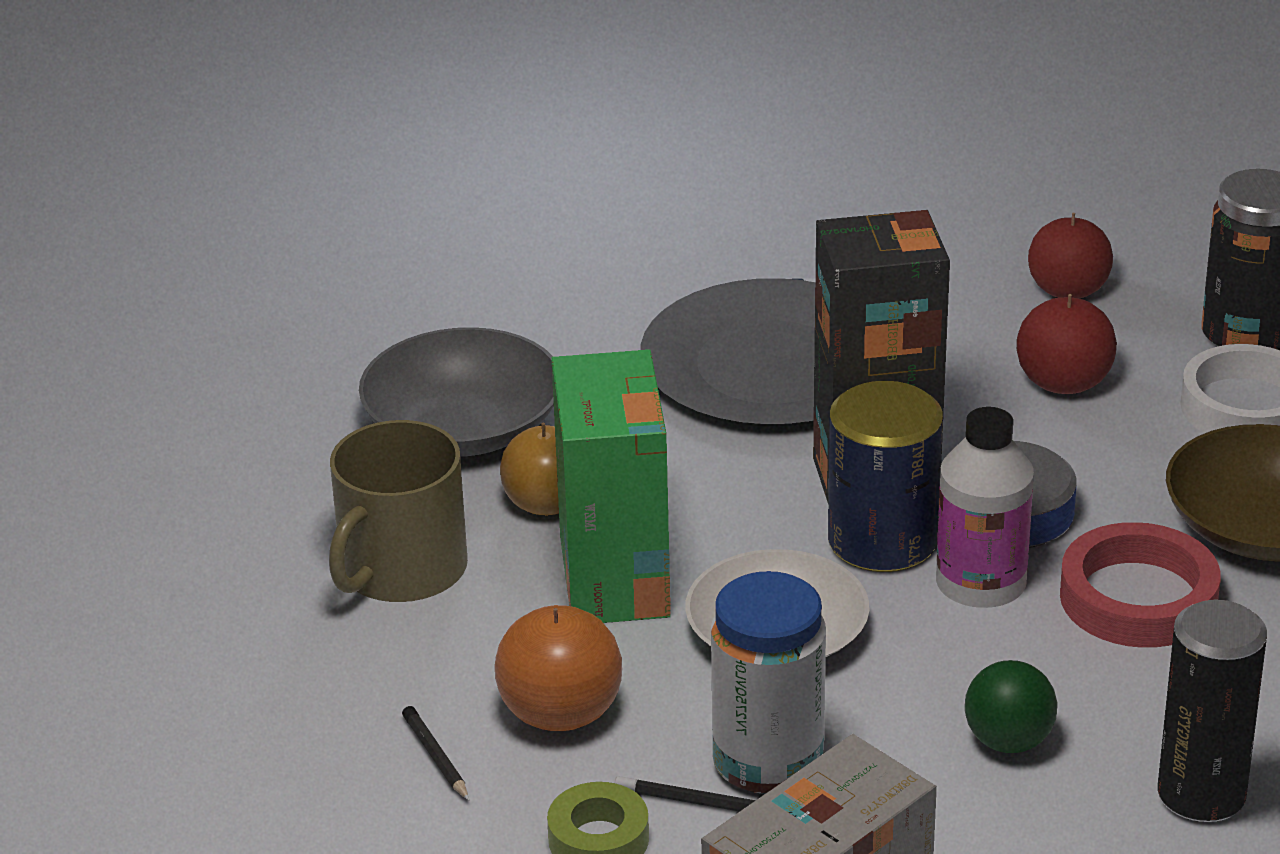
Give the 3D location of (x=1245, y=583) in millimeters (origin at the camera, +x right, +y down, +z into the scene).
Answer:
(401, 104, 1935)

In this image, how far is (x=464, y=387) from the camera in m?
2.14

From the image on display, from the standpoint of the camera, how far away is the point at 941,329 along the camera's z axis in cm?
193.5

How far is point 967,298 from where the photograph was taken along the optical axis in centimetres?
223.0

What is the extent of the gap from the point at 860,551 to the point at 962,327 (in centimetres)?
31.2

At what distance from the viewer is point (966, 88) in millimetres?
2502

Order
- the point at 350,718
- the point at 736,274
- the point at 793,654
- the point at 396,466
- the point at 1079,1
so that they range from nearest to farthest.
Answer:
the point at 793,654 < the point at 350,718 < the point at 396,466 < the point at 736,274 < the point at 1079,1

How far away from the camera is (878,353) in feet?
6.36

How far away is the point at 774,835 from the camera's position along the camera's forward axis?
1.63 metres

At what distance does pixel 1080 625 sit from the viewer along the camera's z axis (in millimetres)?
1900

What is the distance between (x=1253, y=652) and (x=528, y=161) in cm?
93.3

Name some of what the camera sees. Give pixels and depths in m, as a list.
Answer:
- jar (767, 679): 1.718 m
- bowl (462, 385): 2.138 m

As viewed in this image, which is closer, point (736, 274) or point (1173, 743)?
point (1173, 743)

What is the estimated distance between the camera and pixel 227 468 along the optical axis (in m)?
2.07

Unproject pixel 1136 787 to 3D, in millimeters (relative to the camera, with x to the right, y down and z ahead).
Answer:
(301, 219, 1775)

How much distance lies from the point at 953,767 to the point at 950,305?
52.6 cm

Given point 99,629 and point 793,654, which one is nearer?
point 793,654

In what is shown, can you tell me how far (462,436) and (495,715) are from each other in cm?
30.3
